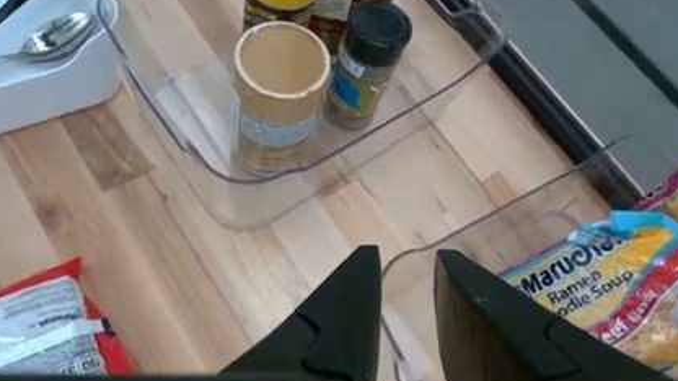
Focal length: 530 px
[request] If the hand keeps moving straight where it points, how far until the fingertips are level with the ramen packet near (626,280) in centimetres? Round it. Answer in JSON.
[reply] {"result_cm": 20}
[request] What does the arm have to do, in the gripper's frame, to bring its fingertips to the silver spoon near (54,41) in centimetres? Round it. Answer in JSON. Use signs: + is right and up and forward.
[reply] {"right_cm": -23, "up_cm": 2, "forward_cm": 30}
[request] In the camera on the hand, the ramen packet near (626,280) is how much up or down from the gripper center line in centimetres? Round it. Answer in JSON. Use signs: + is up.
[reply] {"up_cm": -12}
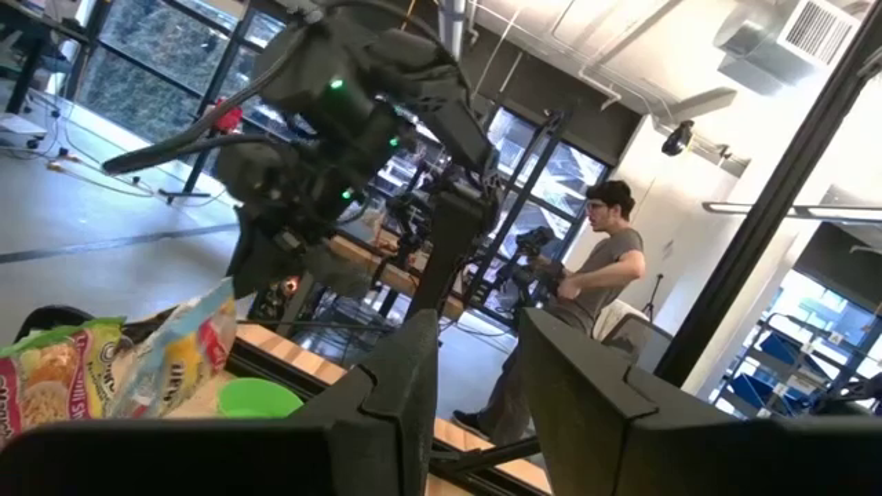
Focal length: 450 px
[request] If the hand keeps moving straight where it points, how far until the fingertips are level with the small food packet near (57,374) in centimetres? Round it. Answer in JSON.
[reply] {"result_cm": 22}
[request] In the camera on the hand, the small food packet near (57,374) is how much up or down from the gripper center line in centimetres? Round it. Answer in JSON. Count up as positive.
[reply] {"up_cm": -17}
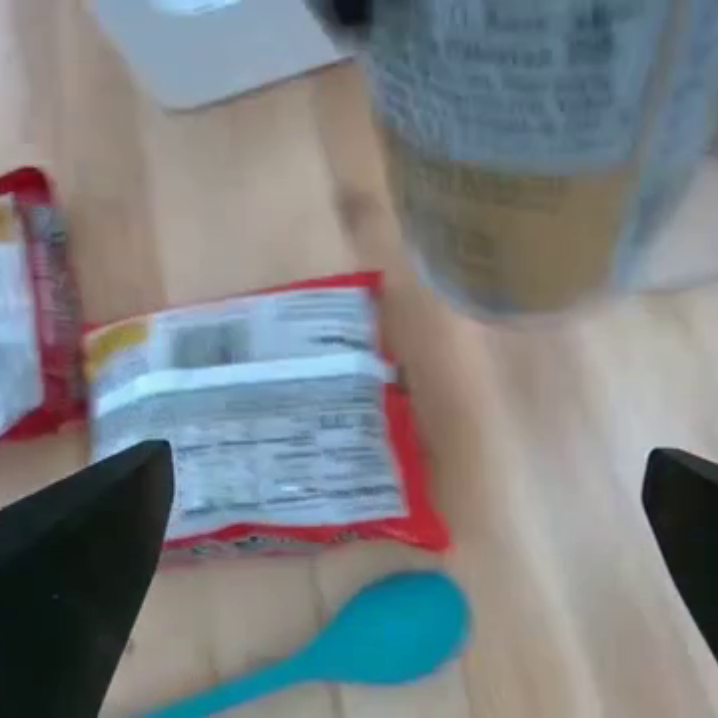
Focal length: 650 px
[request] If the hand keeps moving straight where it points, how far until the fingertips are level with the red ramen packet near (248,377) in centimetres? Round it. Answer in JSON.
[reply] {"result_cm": 12}
